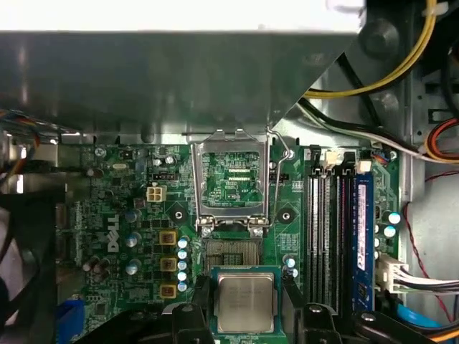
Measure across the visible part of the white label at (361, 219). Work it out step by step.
Real size ≈ 5.3 cm
Opposite edges: (361, 185), (361, 269)
Size in the image = 269 - 185 = 84 px
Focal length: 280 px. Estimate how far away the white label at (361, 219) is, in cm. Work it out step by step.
Distance = focal length * real size / size in the image = 280 * 5.3 / 84 = 17.7 cm
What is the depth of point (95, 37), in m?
0.061
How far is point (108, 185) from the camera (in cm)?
20.0
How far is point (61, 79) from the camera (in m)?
0.089
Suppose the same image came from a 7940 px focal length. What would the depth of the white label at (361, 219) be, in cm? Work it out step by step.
Distance = focal length * real size / size in the image = 7940 * 5.3 / 84 = 501.0 cm
